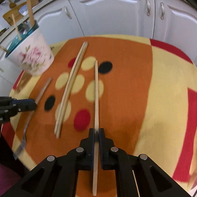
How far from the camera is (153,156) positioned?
98 millimetres

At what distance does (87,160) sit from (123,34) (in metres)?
0.623

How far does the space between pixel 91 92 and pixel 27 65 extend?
7.91 inches

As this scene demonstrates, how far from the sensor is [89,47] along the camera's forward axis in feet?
0.761

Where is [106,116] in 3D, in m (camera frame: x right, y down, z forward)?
(0.013, 0.028, 0.140)

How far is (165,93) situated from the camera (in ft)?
0.438

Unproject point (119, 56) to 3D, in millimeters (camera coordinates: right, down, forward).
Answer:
(48, -96, 191)

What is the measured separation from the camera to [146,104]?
13.5 cm

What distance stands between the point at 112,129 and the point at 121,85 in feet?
0.250

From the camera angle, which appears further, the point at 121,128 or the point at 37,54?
the point at 37,54

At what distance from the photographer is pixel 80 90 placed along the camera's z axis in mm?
172

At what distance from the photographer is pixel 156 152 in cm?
9.9

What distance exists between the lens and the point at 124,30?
17.06 inches

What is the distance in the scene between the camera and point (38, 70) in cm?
22.4

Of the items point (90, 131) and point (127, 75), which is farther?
point (127, 75)

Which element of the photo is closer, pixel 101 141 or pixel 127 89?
pixel 101 141

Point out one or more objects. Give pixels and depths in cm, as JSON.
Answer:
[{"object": "single wooden chopstick", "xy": [96, 93], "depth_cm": 15.8}, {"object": "round table", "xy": [169, 91], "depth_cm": 13.3}]

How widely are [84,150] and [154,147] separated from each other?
0.332 ft
